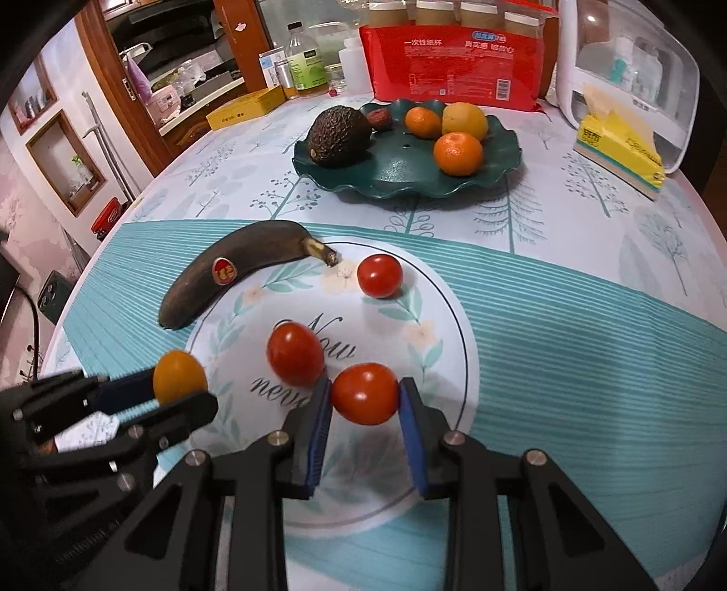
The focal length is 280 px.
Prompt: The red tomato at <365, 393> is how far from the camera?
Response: 10.6 cm

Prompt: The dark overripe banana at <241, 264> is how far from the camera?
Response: 19.2 cm

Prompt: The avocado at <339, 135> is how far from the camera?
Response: 22.3 cm

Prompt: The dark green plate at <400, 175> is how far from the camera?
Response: 23.3 cm

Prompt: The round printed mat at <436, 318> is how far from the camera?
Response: 16.2 cm

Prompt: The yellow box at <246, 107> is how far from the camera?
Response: 44.4 cm

